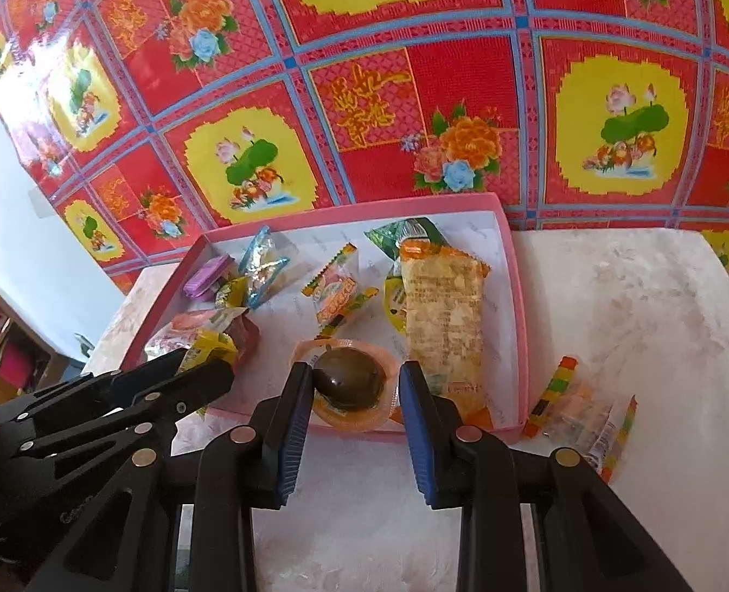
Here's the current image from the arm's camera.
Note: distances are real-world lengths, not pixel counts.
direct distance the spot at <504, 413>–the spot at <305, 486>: 11.1 cm
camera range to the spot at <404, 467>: 15.2 cm
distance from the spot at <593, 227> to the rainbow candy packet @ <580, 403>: 16.9 cm
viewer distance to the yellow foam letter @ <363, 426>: No yellow foam letter visible
